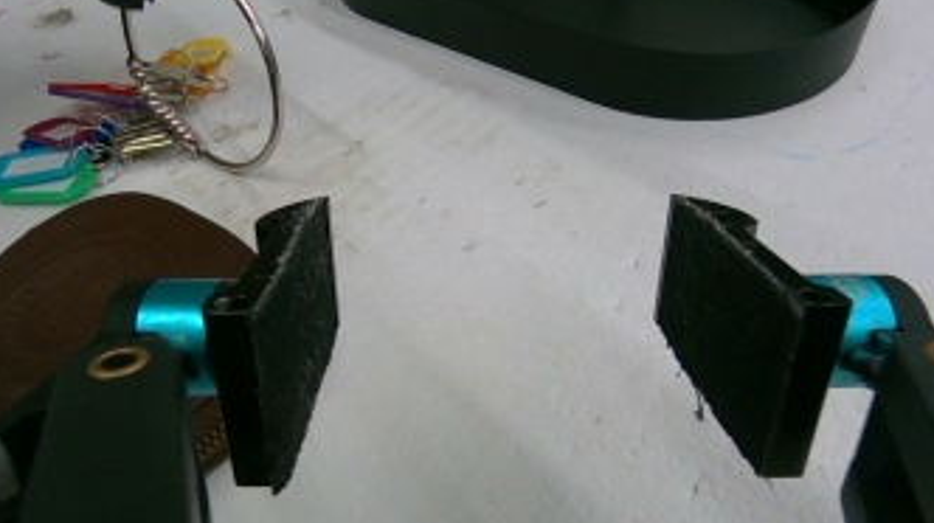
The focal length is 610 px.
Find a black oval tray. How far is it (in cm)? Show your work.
Location: (704, 29)
Edges: (400, 28), (862, 28)
Span in pixels = 862 − 400 = 462 px
Real span ≈ 20.4 cm
Depth = focal length × real span ÷ span in pixels = 610 × 20.4 ÷ 462 = 26.9 cm
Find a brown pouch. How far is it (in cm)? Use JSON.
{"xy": [1, 333], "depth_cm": 17.3}
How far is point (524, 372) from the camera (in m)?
0.177
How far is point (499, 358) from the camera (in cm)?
18.1
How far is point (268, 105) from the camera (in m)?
0.289
